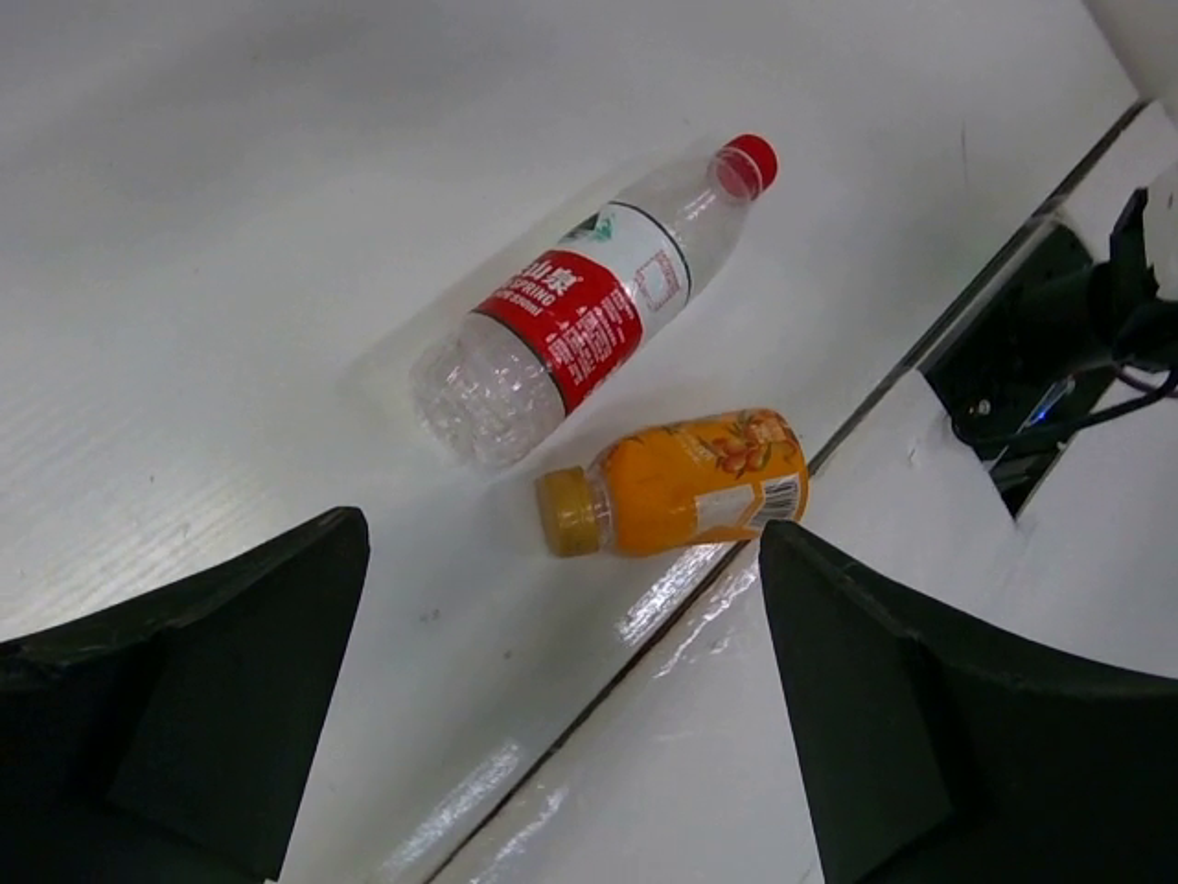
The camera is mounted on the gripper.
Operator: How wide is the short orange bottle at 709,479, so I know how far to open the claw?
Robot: 54 millimeters
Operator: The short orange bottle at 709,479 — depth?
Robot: 313 millimeters
